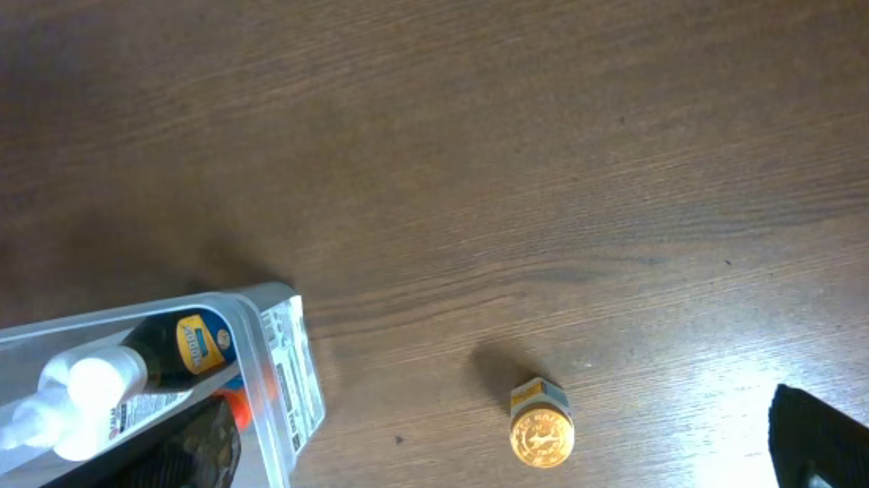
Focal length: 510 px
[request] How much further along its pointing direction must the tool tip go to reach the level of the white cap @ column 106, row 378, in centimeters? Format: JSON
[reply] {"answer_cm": 13.0}
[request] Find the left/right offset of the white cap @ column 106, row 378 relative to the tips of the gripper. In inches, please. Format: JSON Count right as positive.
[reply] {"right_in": -7.5}
